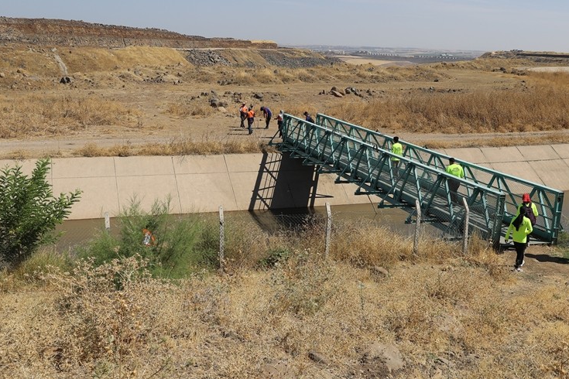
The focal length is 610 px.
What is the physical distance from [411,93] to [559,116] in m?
12.2

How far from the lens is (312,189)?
25.3 m

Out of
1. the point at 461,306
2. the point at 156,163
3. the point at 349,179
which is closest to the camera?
the point at 461,306

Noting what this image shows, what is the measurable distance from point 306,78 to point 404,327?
52.0 m

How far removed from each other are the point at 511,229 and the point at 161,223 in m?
7.03

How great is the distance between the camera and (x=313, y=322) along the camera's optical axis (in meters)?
8.19

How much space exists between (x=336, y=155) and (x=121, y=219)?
10718 millimetres

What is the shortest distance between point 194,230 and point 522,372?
6.41 meters

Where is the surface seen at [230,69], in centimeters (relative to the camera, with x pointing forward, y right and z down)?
(6381, -565, -1257)

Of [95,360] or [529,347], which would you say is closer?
[95,360]

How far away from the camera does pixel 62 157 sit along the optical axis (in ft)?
76.3

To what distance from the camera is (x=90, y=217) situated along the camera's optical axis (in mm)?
21640

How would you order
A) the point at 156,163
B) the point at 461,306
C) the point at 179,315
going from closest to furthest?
the point at 179,315
the point at 461,306
the point at 156,163

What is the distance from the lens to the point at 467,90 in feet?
167

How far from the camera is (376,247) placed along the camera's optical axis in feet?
40.9

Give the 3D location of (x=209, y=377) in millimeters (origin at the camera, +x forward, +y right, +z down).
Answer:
(6398, -795, 2002)

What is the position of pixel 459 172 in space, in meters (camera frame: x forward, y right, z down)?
(15.95, 4.64, -0.44)

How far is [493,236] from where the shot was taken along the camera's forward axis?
45.3 ft

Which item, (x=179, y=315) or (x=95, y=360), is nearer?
(x=95, y=360)

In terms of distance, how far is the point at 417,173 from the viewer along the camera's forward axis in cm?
1695

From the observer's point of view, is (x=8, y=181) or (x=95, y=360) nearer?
(x=95, y=360)

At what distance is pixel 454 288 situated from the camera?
9.98 meters

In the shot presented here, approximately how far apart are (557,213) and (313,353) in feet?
30.6
